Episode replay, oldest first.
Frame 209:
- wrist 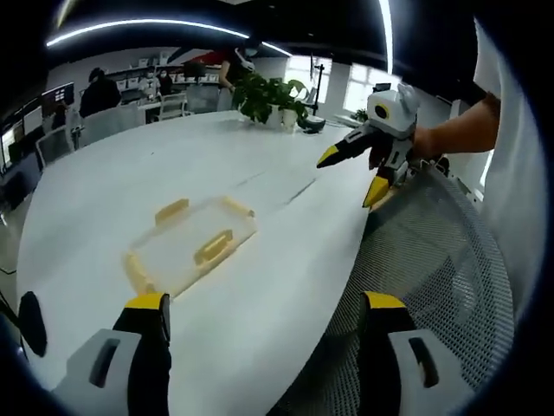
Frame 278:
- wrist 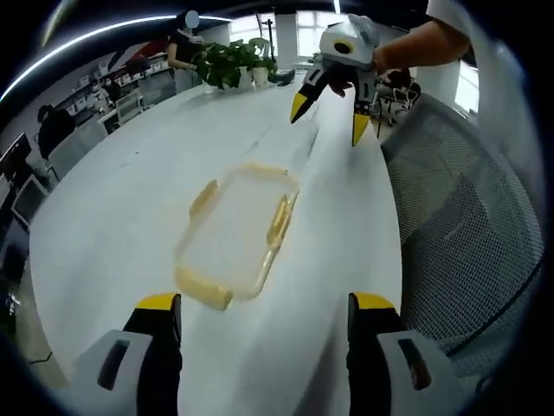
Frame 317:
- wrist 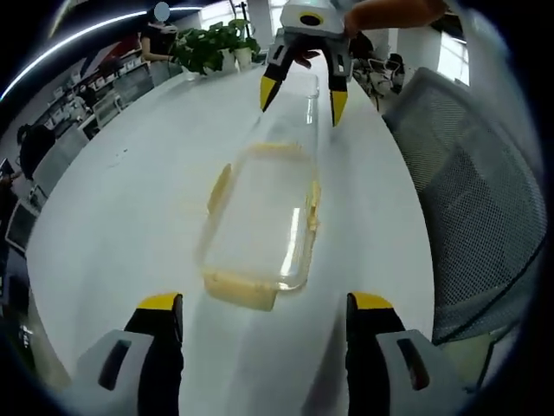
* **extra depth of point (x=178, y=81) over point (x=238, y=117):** 44cm
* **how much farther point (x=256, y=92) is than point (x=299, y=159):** 18cm
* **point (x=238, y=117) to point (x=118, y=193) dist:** 28cm
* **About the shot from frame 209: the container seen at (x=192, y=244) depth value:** 22cm
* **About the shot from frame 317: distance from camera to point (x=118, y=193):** 25cm
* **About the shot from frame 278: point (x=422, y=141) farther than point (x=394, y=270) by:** 8cm
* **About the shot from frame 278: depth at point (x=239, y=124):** 42cm
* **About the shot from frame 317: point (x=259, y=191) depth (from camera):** 21cm
